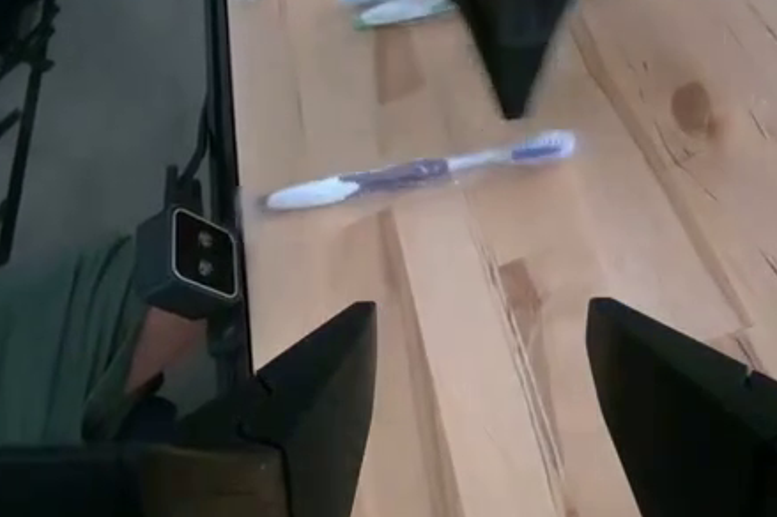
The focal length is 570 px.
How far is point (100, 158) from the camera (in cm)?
182.4
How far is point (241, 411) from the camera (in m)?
0.063
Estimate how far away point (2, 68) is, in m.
2.359
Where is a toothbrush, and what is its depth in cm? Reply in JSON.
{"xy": [551, 147], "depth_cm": 28.3}
